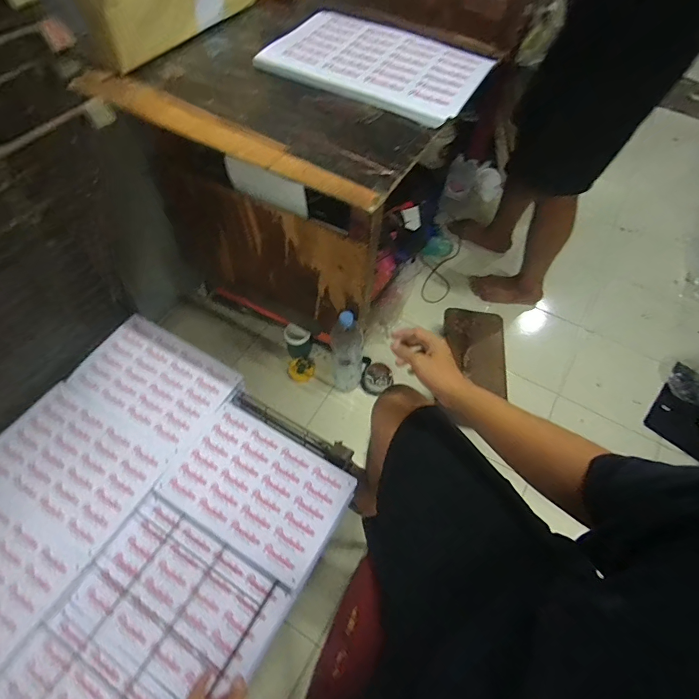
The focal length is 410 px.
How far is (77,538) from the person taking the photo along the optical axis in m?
0.72

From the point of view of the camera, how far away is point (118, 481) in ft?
2.55

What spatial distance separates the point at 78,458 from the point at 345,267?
665mm

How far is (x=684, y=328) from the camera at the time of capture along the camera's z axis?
1.47m

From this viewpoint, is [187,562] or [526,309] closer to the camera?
[187,562]

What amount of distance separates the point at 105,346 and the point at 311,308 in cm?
50.1

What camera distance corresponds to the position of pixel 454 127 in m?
1.44

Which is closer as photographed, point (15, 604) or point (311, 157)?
point (311, 157)

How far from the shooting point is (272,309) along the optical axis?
1.23 metres

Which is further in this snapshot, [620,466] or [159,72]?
[159,72]

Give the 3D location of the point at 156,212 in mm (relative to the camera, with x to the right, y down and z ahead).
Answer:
(-514, -365, 1091)

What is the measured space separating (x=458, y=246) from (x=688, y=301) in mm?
868

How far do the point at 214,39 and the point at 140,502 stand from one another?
0.85 metres

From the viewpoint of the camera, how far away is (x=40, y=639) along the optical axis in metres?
0.66

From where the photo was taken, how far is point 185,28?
69.4cm

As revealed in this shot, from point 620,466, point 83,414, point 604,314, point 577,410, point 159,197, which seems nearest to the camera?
point 620,466

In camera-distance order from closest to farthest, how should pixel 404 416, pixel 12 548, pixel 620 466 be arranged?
pixel 620 466, pixel 404 416, pixel 12 548

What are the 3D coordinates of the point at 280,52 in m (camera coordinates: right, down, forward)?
(-0.115, -0.494, 0.685)

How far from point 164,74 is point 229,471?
2.271 ft

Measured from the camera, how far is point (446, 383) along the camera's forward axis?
1.826 ft

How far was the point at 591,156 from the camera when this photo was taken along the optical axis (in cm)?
121.2

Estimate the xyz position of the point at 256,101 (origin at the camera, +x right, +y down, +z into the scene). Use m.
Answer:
(-0.139, -0.368, 0.610)

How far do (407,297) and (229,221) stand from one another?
65.2 centimetres
